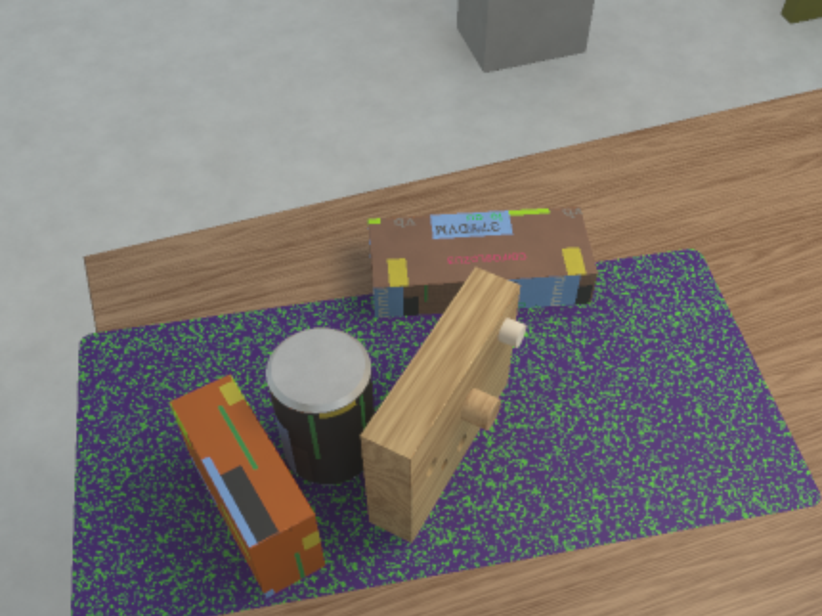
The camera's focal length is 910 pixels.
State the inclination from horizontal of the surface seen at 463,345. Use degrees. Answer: 0
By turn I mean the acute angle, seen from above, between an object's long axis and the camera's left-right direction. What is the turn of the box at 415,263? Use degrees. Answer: 5
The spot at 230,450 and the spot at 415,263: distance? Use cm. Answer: 25.2
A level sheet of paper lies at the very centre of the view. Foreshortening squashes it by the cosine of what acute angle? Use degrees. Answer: 40
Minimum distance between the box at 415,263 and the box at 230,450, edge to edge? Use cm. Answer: 15.6
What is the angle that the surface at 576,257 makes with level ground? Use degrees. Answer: 0
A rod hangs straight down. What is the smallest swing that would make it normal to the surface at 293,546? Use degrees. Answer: 90
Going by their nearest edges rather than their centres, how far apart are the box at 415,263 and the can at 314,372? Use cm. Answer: 9.9
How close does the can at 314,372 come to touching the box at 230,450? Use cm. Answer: 1.4
